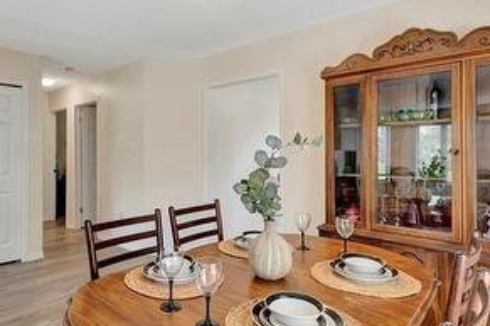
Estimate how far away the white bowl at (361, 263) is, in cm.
139.9
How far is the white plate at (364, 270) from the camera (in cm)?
134.2
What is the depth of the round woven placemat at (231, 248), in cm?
175.0
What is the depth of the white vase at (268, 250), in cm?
134.5
